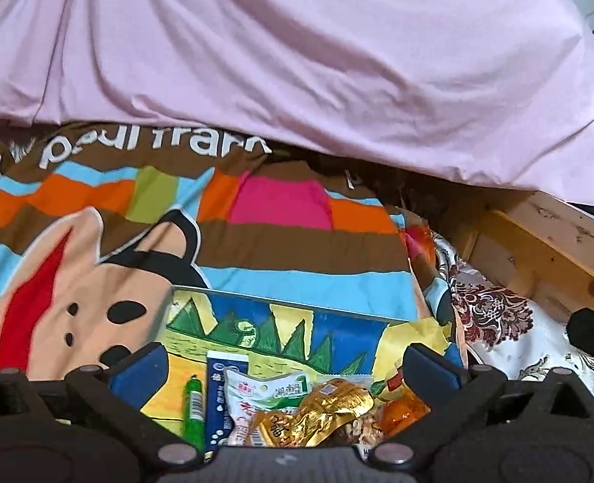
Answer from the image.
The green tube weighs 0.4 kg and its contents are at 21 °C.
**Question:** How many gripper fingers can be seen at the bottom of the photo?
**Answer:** Two gripper fingers can be seen.

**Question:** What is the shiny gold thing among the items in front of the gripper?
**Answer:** A gold snack packet

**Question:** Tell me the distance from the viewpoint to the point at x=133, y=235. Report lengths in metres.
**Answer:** The depth is 0.419m.

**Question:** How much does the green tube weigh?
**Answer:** 0.4 kg

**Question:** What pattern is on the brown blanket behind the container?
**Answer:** It has colourful stripes and blocks, with a large cartoon animal face.

